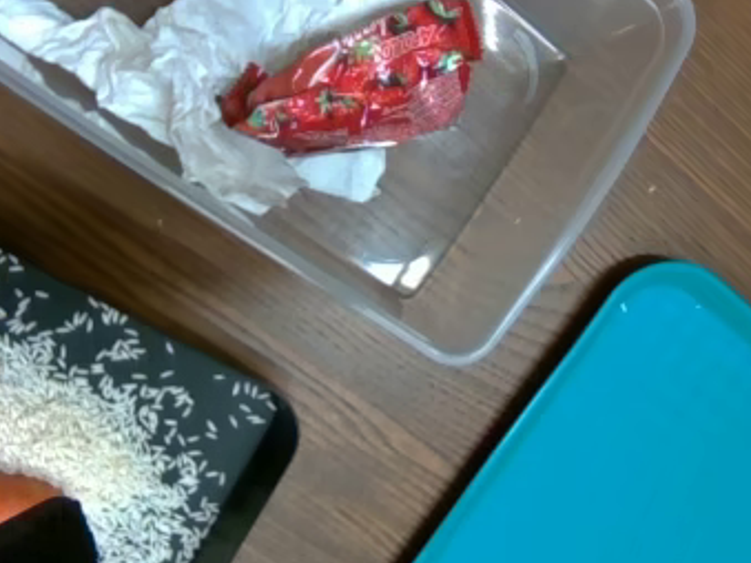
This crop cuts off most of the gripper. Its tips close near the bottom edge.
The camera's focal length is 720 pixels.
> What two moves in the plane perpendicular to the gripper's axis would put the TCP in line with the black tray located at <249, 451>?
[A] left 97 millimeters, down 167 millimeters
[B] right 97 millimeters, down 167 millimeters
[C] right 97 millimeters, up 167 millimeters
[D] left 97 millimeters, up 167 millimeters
A
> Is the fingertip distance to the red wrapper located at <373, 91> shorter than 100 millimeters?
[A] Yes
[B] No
B
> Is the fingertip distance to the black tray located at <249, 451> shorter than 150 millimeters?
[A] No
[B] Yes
A
